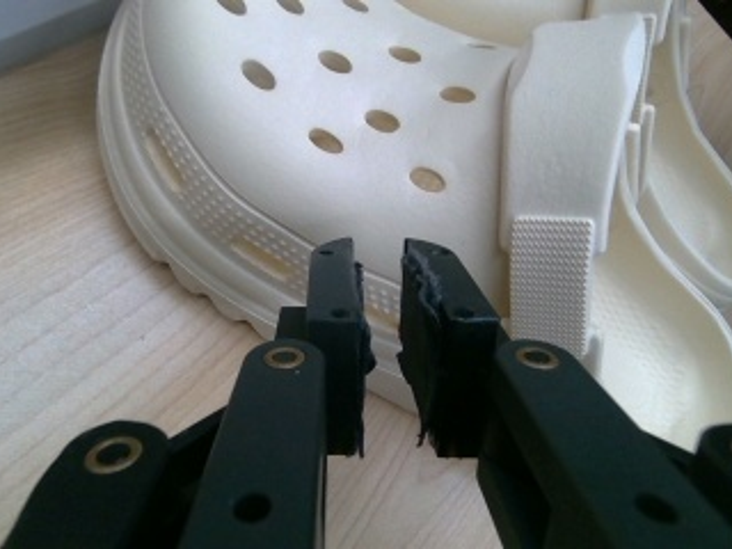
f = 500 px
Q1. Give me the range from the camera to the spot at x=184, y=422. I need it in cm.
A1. 14.7 centimeters

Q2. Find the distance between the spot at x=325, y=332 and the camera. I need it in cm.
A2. 7.5 centimeters

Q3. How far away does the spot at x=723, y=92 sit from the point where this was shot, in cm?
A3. 40.5 centimeters

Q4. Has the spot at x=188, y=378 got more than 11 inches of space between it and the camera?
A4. no

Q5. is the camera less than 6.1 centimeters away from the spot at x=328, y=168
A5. no

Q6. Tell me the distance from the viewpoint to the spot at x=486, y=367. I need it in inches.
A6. 3.0 inches

